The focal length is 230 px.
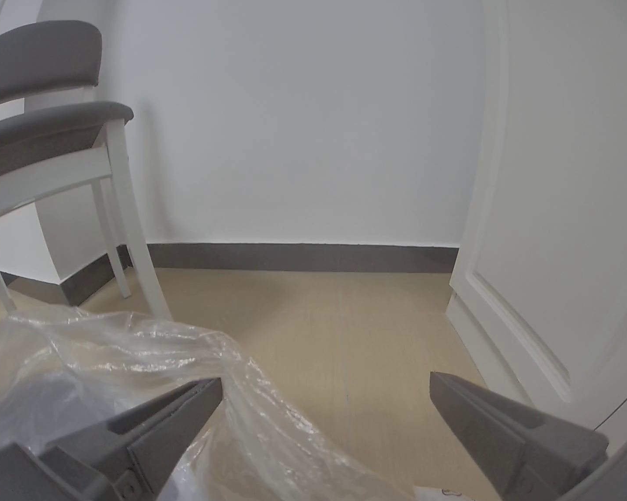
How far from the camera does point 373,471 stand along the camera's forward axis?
0.693 ft

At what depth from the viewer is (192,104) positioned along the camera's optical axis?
1.715 feet

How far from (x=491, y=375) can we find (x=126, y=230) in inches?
24.88

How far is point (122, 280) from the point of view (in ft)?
1.79

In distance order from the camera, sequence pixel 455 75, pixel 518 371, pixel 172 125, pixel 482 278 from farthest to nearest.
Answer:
pixel 172 125, pixel 455 75, pixel 482 278, pixel 518 371

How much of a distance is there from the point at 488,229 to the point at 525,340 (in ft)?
0.65

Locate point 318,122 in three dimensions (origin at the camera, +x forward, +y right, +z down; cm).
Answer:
(53.7, 1.1, -32.7)

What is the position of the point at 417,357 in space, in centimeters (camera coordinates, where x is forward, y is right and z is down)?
(39.0, 20.6, 21.0)

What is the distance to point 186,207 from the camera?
64.8cm

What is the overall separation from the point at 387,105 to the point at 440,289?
52.8cm

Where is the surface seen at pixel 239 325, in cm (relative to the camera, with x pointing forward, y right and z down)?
(48.8, -17.1, 16.9)

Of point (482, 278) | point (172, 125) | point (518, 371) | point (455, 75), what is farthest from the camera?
point (172, 125)

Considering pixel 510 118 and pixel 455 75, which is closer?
pixel 510 118

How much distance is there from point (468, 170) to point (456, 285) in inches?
13.94

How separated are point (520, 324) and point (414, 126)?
515 mm

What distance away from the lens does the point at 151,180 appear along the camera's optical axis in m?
0.61

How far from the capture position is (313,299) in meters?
0.58

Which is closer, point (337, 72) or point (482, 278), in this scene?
point (482, 278)

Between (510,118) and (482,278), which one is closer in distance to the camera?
(510,118)

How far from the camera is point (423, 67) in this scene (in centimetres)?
45.2

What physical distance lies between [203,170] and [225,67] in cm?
28.9

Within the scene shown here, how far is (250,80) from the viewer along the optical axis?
1.628ft

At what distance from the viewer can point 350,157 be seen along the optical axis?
56.8 cm
